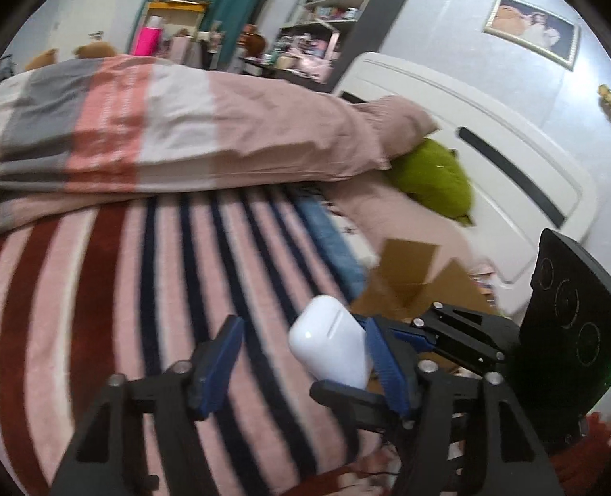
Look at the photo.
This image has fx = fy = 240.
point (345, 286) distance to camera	46 centimetres.
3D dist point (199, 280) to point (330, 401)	30 centimetres.
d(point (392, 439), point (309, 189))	67 centimetres.
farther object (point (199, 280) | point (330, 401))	Point (199, 280).
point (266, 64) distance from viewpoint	132 centimetres.
